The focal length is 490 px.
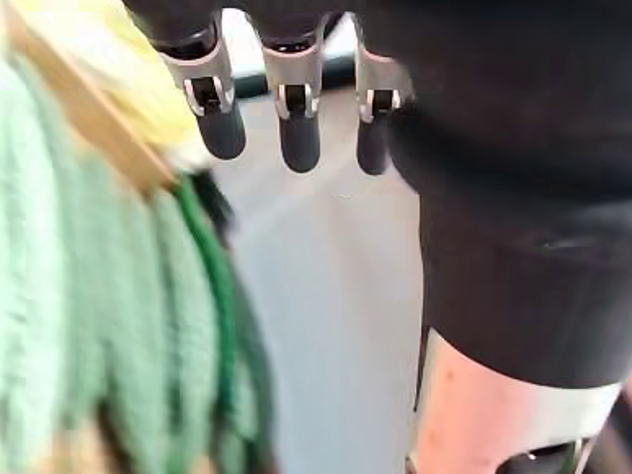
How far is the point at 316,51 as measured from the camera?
0.532 ft

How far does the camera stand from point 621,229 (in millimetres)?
58

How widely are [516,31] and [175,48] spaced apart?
0.098m

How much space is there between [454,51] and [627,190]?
2.7cm

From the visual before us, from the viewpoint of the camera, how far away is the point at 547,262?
65 mm

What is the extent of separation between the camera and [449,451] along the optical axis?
0.088 m

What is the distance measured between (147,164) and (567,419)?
0.663m

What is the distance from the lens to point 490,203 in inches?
2.52

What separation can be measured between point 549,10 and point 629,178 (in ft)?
0.071

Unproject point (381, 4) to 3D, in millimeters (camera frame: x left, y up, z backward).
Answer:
(-9, 30, -66)

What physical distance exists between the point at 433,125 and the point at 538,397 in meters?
0.046

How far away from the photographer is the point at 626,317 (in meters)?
0.067

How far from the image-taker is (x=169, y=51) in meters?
0.132

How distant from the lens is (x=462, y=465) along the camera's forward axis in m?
0.086

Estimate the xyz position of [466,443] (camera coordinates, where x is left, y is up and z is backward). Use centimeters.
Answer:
(-2.7, -3.7, -8.4)

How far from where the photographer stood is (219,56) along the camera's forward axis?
0.461ft

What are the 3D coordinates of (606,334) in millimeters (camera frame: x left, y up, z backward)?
(-42, -14, -68)
